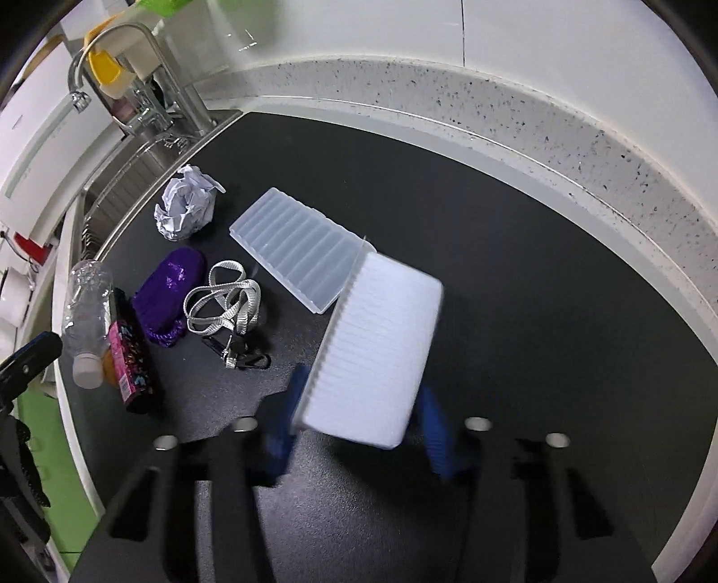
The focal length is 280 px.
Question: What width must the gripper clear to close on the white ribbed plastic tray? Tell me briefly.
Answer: Around 37 millimetres, I'd say.

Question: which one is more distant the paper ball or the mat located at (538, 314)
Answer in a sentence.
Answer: The farther one is the paper ball.

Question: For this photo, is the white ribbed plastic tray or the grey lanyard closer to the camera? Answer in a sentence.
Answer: The white ribbed plastic tray is closest.

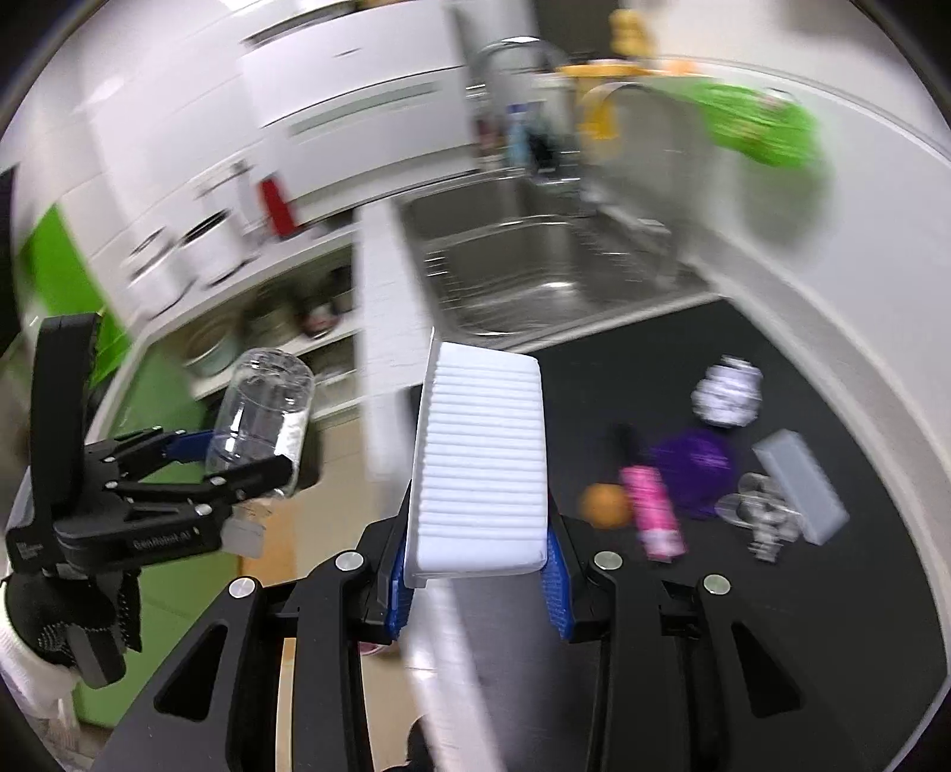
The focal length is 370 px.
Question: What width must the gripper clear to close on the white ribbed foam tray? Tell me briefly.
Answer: Around 39 millimetres, I'd say.

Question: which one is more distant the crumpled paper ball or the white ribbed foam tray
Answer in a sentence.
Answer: The farther one is the crumpled paper ball.

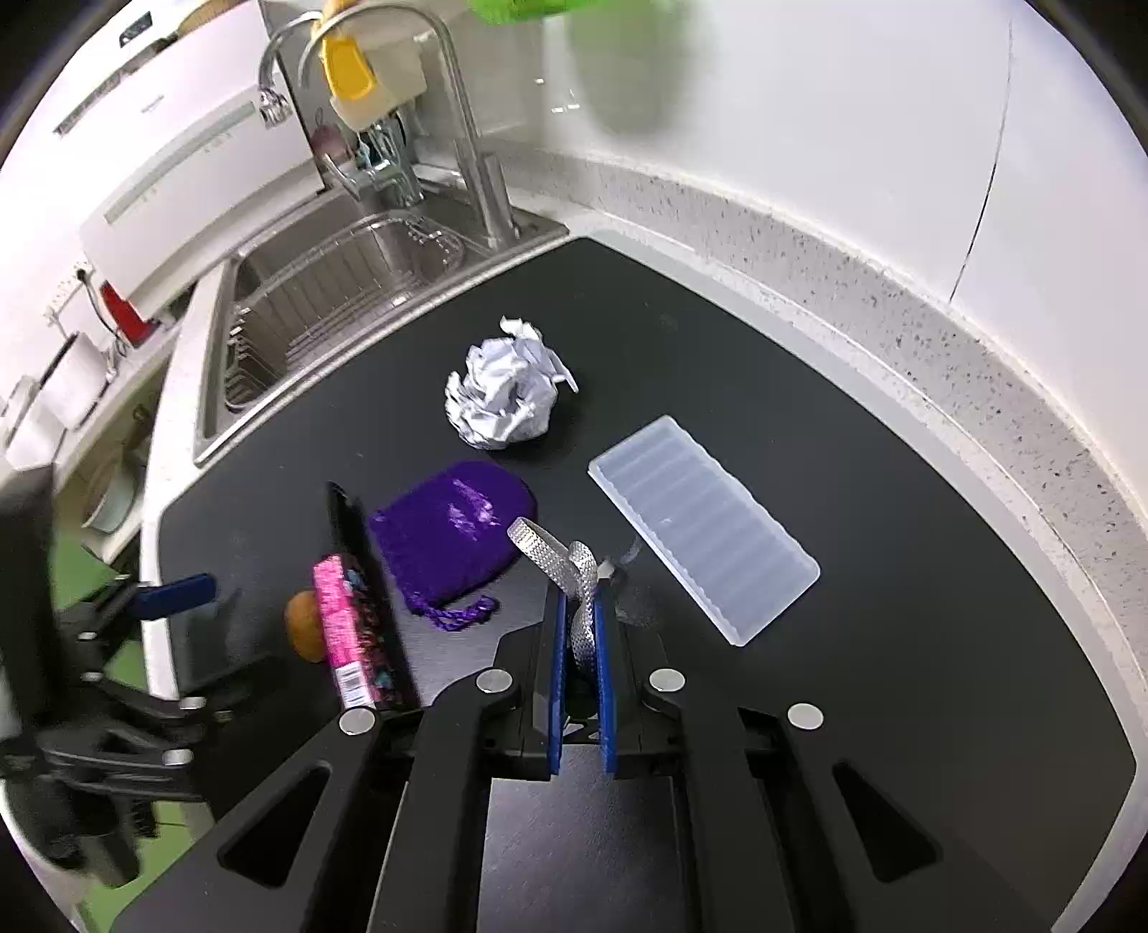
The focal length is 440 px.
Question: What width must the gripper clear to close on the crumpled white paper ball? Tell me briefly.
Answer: Around 64 millimetres, I'd say.

